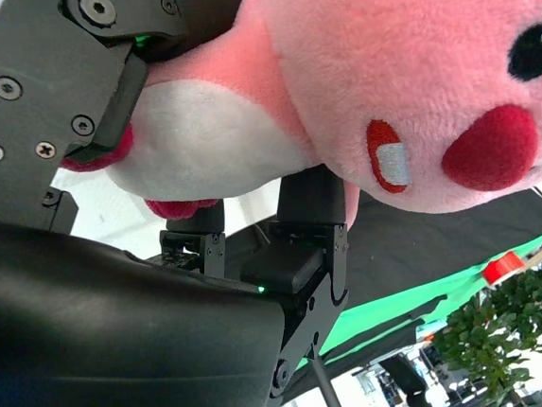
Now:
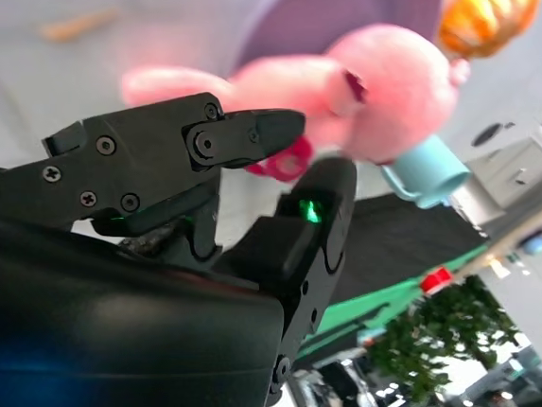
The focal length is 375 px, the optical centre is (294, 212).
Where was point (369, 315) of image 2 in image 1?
[424, 309]
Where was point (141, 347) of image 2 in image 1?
on the gripper
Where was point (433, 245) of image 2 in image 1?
[500, 227]
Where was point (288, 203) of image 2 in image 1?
moved
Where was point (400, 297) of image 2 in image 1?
[461, 288]
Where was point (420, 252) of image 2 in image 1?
[483, 235]
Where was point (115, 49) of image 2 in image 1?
out of view
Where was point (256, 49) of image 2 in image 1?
out of view
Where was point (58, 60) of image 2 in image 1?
out of view
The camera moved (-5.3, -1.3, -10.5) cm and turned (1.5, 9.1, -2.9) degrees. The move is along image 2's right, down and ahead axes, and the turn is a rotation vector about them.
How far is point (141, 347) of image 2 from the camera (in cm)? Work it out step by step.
Same point in image 1: it moves with the camera, so can't triangulate
Depth ≈ 5.8 cm
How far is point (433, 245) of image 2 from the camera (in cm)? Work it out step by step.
Same point in image 1: (500, 227)
Lens distortion: small
Corrected for the turn = (500, 227) rotated by (-1.5, -9.1, 2.9) degrees = (427, 244)
Parallax in x = 427 - 433 = -6 px, too small to triangulate
Depth ≈ 105.8 cm
